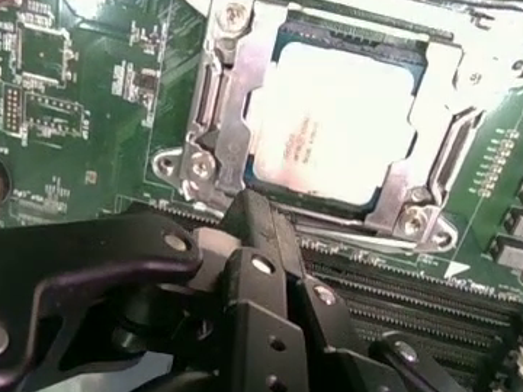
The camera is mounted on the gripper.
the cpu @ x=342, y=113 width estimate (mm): 49
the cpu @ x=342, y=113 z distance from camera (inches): 6.6
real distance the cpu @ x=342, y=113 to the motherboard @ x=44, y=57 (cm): 9.6
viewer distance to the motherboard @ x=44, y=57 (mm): 184
